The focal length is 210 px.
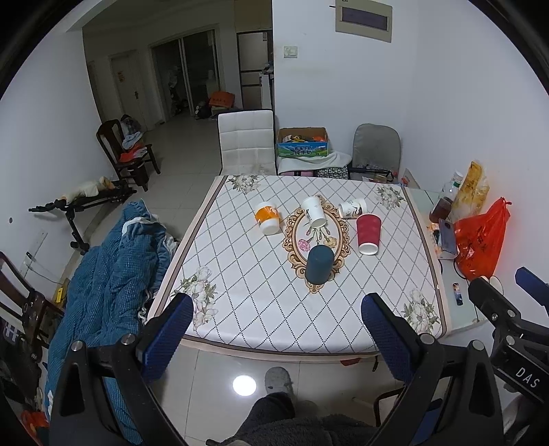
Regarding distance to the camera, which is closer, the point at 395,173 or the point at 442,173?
the point at 442,173

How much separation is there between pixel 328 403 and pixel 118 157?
3.100 metres

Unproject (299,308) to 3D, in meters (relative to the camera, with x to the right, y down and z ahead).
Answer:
(0.061, 0.199, 0.526)

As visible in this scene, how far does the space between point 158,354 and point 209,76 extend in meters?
4.928

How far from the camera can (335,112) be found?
1.342 meters

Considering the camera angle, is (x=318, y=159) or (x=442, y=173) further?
(x=318, y=159)

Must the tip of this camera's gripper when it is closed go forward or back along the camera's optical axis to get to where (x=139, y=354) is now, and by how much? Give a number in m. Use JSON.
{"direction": "back", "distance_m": 0.072}

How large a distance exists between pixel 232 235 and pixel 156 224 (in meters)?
0.689

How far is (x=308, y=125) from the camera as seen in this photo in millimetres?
1464

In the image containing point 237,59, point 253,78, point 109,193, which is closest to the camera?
point 109,193

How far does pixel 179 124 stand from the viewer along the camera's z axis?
3.845m

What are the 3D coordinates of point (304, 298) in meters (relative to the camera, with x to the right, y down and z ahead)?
(0.075, 0.176, 0.546)

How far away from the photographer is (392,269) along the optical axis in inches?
23.20

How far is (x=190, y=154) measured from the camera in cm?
274.0

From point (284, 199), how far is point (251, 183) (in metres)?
0.179

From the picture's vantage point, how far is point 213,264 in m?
0.622

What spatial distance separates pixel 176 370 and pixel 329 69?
7.183 feet

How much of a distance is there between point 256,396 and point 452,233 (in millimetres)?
1230

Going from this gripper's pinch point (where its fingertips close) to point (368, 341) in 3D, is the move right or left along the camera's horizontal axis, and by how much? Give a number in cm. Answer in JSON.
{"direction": "right", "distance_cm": 23.8}

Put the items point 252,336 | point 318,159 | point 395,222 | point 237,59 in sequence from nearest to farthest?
point 252,336 < point 395,222 < point 318,159 < point 237,59

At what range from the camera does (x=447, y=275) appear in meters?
0.562

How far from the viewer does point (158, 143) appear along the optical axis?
3.208m

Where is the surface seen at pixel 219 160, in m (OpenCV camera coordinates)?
(-0.738, -0.949, 2.551)

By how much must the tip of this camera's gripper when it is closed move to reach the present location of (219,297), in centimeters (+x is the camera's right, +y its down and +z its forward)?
(-15.8, 14.5, 41.7)

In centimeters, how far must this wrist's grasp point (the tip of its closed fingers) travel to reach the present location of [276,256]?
51.0

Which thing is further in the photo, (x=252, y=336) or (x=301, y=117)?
(x=301, y=117)

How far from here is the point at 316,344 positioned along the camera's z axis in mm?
458
